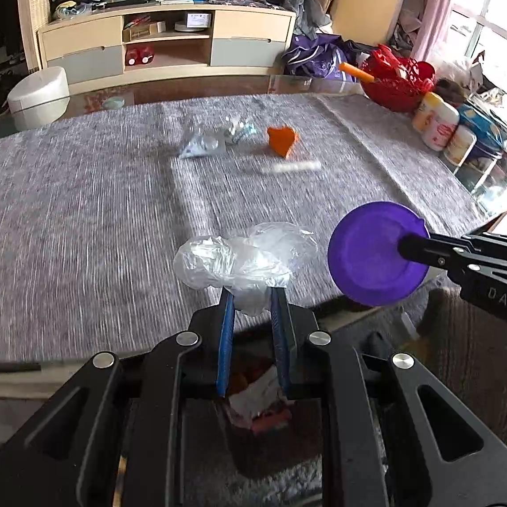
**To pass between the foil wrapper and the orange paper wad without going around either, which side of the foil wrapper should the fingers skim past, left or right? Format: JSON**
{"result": "right"}

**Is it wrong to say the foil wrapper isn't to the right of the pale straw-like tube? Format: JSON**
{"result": "no"}

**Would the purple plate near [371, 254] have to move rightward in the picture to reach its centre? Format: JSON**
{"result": "no"}

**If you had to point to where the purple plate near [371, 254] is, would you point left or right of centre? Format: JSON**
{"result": "right"}

